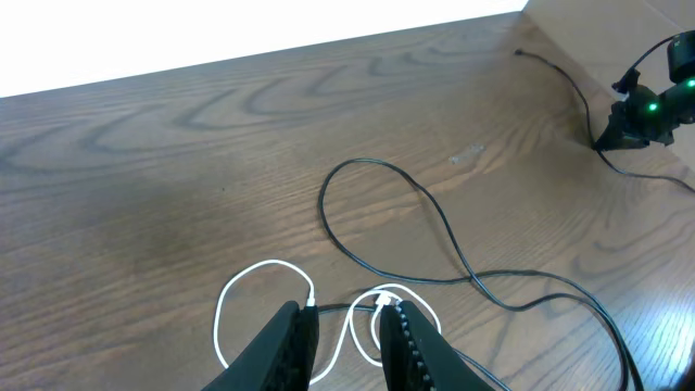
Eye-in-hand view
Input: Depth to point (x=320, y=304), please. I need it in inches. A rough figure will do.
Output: About 16 in.
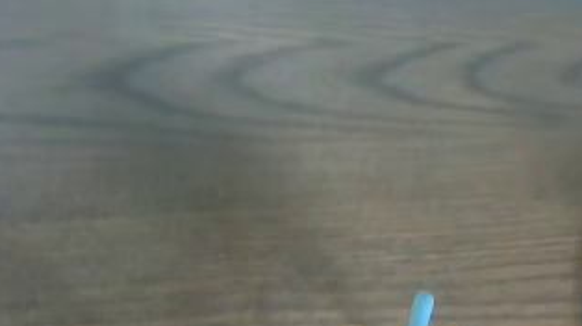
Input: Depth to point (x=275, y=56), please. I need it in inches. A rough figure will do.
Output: About 20 in.
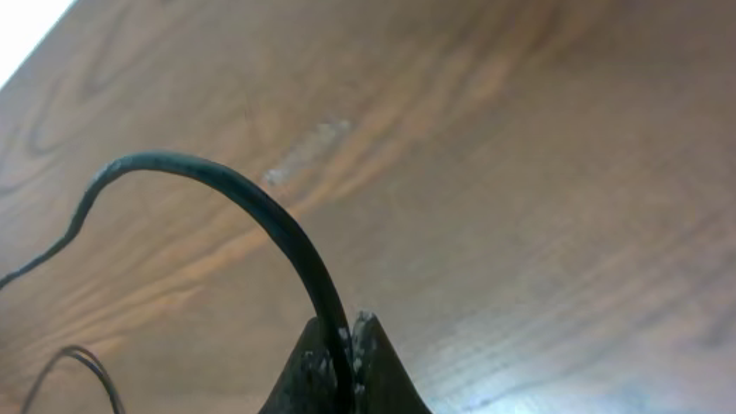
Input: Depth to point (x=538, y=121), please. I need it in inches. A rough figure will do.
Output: About 11 in.
